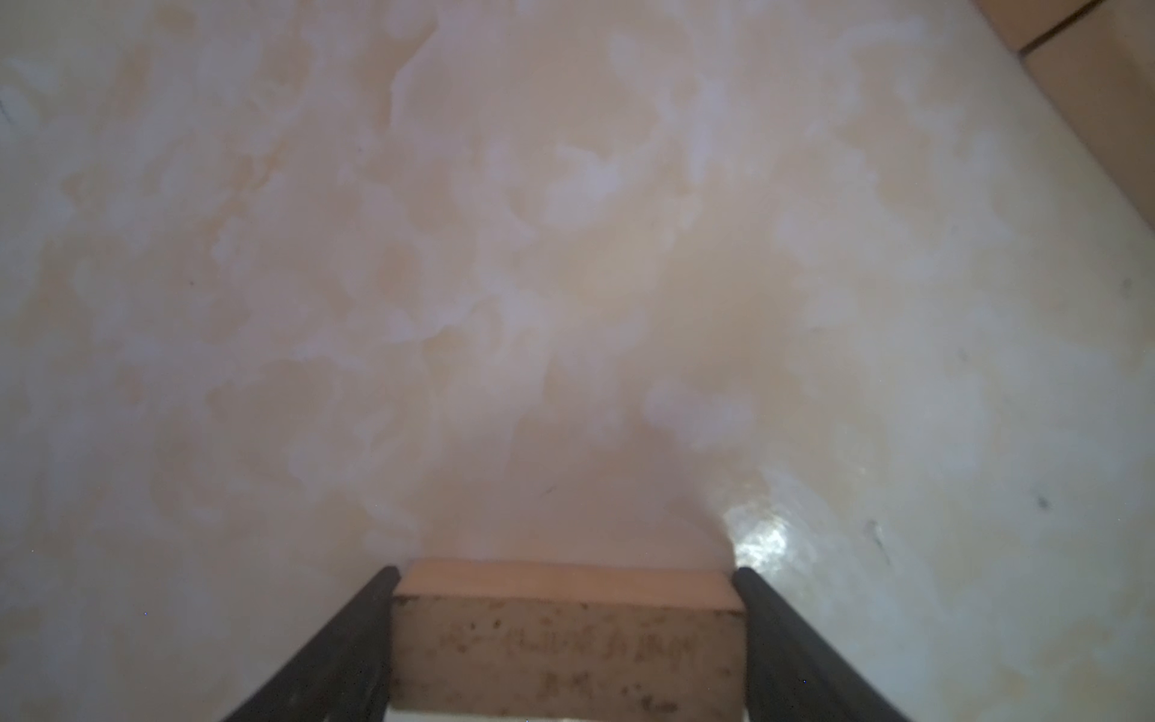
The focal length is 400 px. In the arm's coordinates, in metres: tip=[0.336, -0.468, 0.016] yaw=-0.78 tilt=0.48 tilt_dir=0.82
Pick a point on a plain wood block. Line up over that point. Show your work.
Plain wood block: at (565, 637)
Going straight down, the gripper lands at: (565, 587)
Offset right in the image ≈ 0.000 m
Offset up in the image ≈ -0.004 m
Image right, in the arm's axes = (cos(yaw), sin(yaw)) = (cos(-0.78), sin(-0.78)) = (0.711, -0.703)
Image up, in the arm's axes = (-sin(yaw), cos(yaw)) = (0.703, 0.711)
Move = offset right * image right + offset up * image up = 0.000 * (0.711, -0.703) + (-0.004) * (0.703, 0.711) = (-0.003, -0.003) m
Target = tip + move = (0.336, -0.468) + (-0.003, -0.003) = (0.333, -0.471) m
Distance to move = sqrt((-0.003)^2 + (-0.003)^2) = 0.004 m
Lined up already (within 0.02 m)? 0.004 < 0.02, so yes
